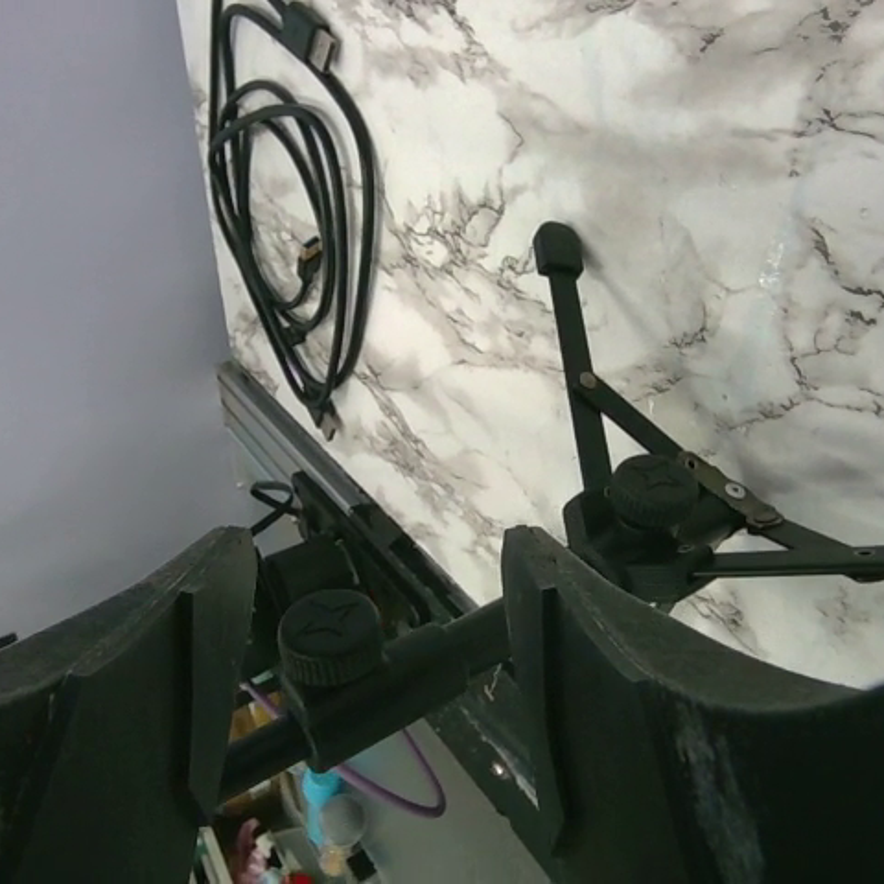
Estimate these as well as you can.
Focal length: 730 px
1. Which side of the image would the black metal tripod stand at (x=647, y=520) move toward on its way to the round black knob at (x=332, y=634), the left or the right?
Left.
2. Is the round black knob narrower than 4 cm or not? (yes/no)
Yes.
